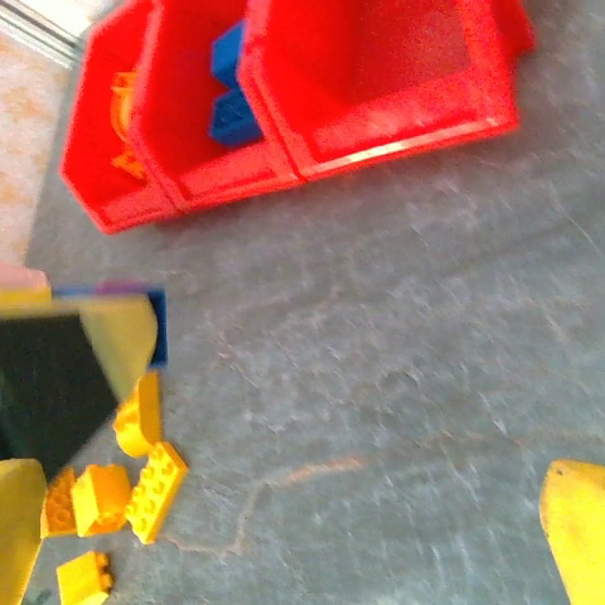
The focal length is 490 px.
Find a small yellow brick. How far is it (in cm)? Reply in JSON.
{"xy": [165, 472], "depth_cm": 34.0}
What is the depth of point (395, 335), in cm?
25.8
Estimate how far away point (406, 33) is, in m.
0.29
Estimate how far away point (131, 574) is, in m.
0.36
